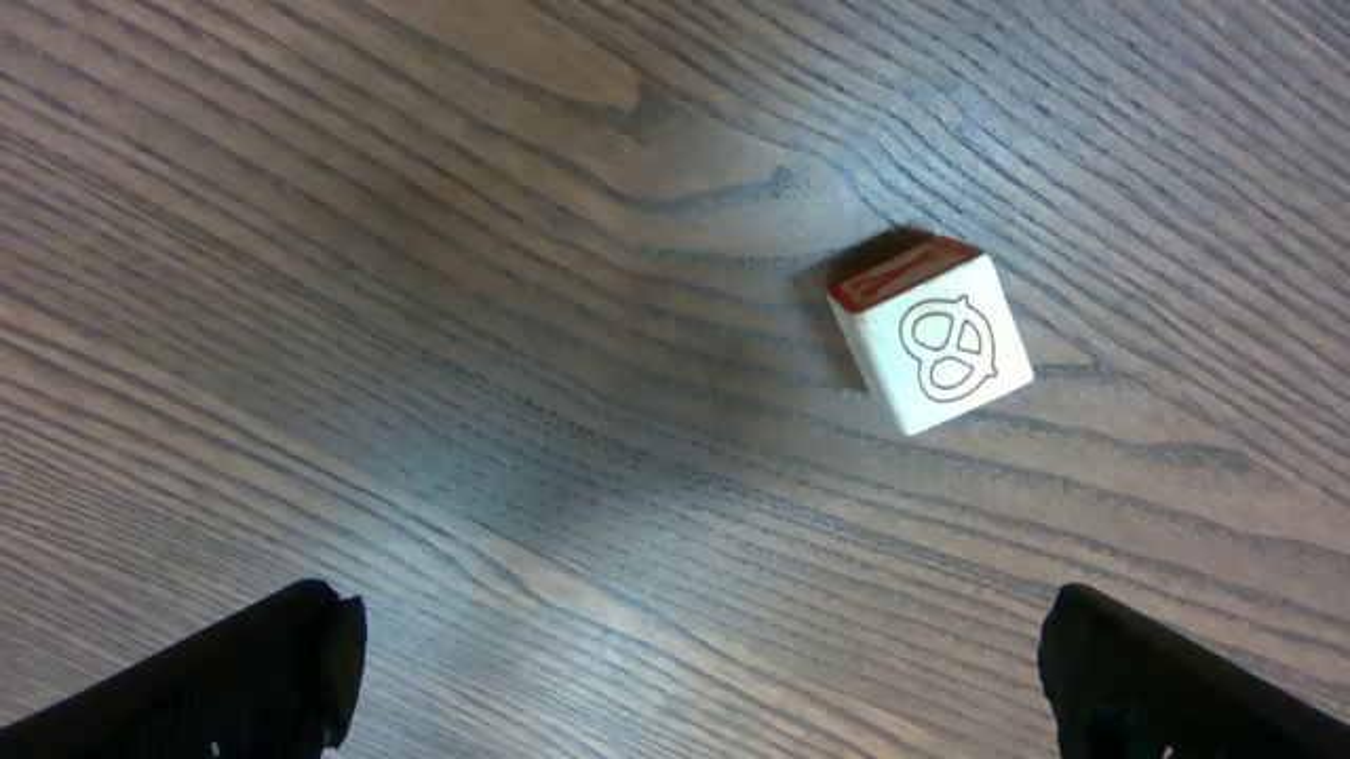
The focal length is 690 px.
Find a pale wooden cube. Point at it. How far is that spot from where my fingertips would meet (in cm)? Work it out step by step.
Where the fingertips would meet: pixel (670, 623), depth ≈ 9.5 cm
Pale wooden cube: pixel (920, 308), depth ≈ 13.8 cm
Forward = object depth − fingertip depth = 13.8 − 9.5 = 4.3 cm
Right of the fingertips ≈ 5.0 cm
Down from the fingertips ≈ -4.8 cm
Total distance = √(forward² + right² + down²) = √(4.3² + 5.0² + (-4.8)²) = 8.2 cm
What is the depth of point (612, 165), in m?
0.160
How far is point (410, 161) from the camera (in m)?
0.160
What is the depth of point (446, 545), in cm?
19.2
